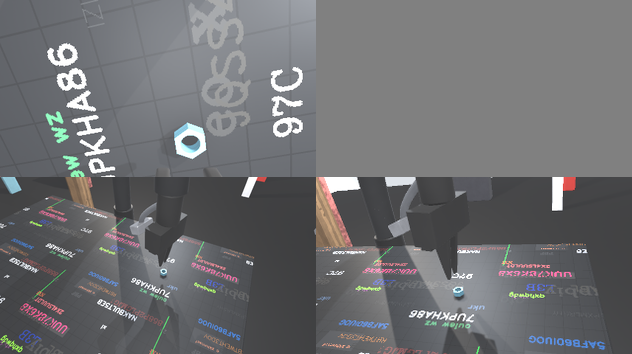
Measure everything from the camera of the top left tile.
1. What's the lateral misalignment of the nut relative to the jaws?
Right: 7 mm.
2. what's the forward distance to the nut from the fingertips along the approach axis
40 mm.
